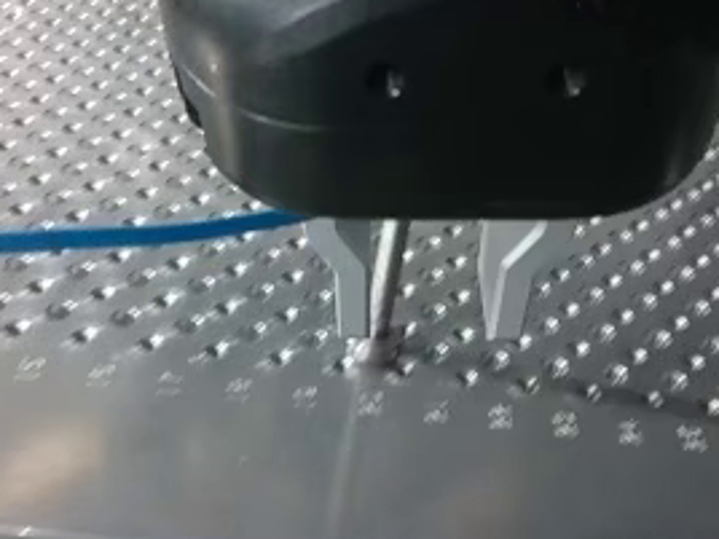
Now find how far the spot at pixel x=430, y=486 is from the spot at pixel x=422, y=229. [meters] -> 0.122 m
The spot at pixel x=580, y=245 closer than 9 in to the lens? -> No
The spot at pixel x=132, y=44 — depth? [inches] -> 16.2 in
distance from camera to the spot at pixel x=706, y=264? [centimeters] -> 32.7 cm
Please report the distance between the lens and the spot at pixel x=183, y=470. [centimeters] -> 21.7 cm
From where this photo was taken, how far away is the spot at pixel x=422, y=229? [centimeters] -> 31.8 cm
